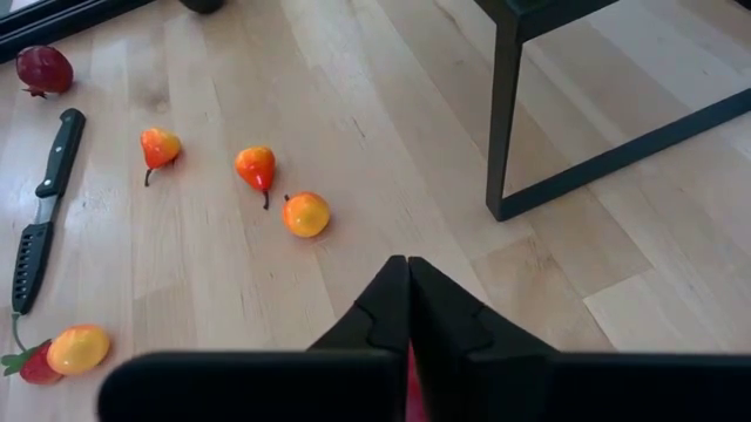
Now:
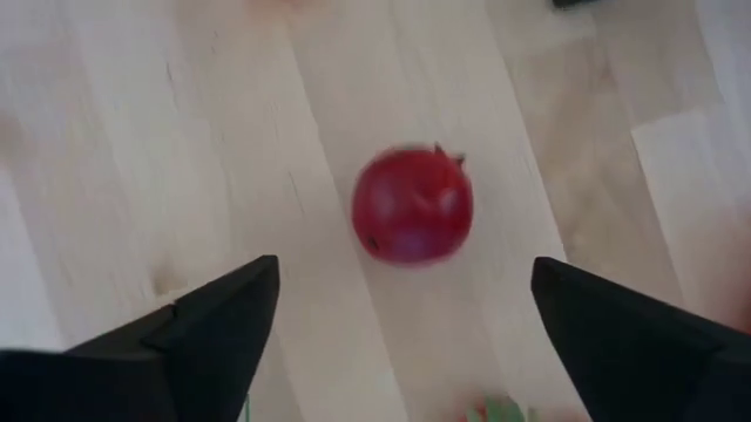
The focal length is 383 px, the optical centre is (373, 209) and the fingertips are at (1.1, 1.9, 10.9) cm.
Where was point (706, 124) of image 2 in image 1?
[647, 286]
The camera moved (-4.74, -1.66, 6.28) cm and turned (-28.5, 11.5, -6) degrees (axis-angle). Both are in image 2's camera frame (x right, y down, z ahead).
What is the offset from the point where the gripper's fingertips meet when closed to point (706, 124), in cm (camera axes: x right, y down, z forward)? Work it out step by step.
Match in image 1: (647, 286)
Lens distortion: small
Without the rotation = (647, 286) rotated by (28.5, -11.5, 6) degrees = (547, 115)
Disparity in x = 547 - 706 = -159 px
Pixels from centre = 547 - 373 = 174 px
Depth = (focal length * move right - pixels from centre * move ahead) / disparity = (383 * (-4.74) - 174 * 6.28) / (-159) = (-1815.42 - 1092.72) / (-159) = -2908.14 / (-159) = 18.3 cm
Right of the camera ~ 16.2 cm
Down from the camera ~ -4.1 cm
From the fingertips = (right, down, depth) - fingertips = (16.2, -4.1, 18.3) - (1.1, 1.9, 10.9) = (15.1, -6.0, 7.4) cm
Between the fingers? no
